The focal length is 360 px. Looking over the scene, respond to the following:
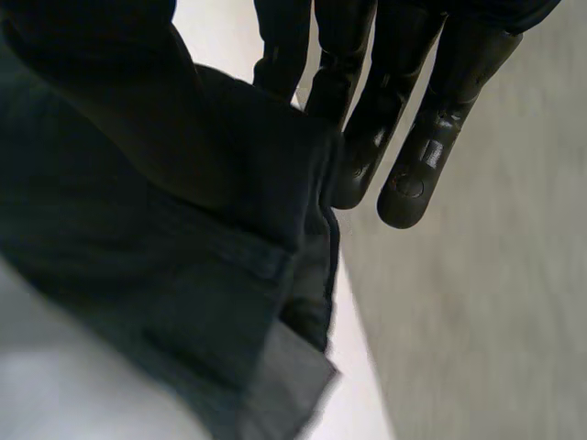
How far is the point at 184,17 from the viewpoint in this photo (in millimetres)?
484
